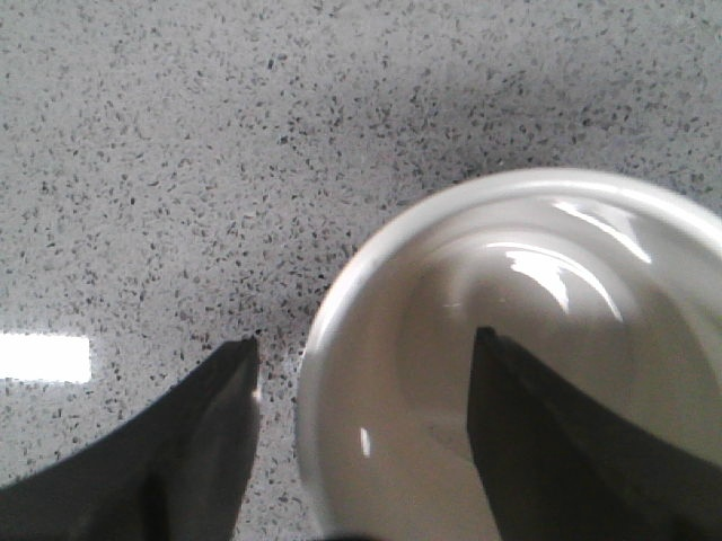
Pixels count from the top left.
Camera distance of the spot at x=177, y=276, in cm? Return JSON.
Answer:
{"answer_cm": 20.7}
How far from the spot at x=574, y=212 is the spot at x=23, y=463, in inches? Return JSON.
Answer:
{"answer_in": 8.7}
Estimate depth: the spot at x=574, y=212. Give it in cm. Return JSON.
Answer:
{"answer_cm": 15.5}
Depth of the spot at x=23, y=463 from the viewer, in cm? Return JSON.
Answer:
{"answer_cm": 21.5}
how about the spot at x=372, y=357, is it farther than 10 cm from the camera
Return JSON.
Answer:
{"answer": true}
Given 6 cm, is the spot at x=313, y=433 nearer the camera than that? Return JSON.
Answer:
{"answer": false}
